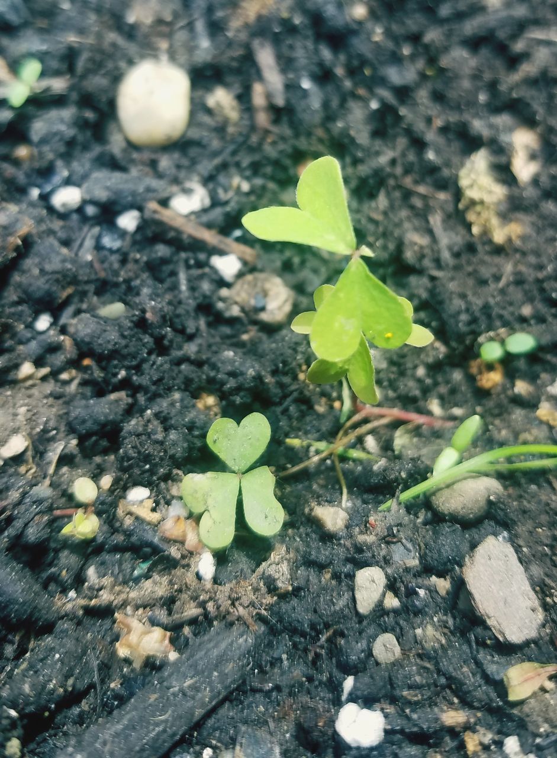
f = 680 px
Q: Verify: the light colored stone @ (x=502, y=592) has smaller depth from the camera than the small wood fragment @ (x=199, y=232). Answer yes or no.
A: Yes
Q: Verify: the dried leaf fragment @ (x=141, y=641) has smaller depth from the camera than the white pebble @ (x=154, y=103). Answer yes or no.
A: Yes
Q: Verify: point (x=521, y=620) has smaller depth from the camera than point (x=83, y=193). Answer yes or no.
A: Yes
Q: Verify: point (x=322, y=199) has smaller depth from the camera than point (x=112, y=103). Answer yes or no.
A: Yes
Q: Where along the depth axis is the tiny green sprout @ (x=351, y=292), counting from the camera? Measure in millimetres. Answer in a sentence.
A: The tiny green sprout @ (x=351, y=292) is at a depth of 64 mm.
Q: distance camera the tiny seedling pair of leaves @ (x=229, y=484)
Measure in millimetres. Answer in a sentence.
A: From the lens, the tiny seedling pair of leaves @ (x=229, y=484) is about 72 mm away.
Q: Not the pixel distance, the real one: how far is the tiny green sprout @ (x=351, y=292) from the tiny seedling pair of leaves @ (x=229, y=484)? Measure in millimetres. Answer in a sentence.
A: The vector from the tiny green sprout @ (x=351, y=292) to the tiny seedling pair of leaves @ (x=229, y=484) has a length of 24 mm.
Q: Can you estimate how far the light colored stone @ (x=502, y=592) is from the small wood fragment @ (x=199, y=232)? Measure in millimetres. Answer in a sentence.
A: The Euclidean distance from the small wood fragment @ (x=199, y=232) to the light colored stone @ (x=502, y=592) measures 55 mm.
